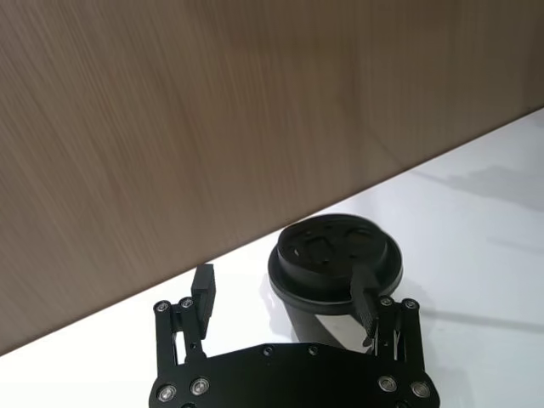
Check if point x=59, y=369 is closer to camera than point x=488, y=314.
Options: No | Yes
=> No
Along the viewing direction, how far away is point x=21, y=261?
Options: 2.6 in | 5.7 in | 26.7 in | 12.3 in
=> 12.3 in
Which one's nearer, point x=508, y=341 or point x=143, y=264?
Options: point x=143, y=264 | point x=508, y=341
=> point x=508, y=341
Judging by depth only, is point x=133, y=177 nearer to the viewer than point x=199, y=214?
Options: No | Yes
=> Yes
